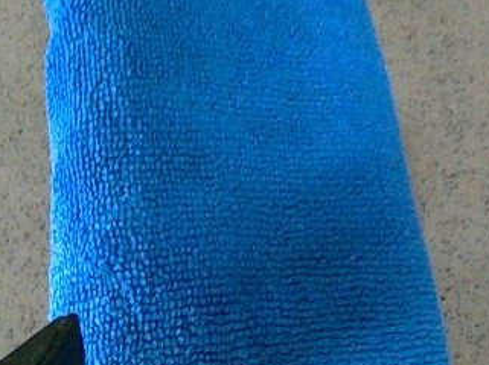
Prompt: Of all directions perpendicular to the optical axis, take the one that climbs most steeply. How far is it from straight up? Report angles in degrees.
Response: 66

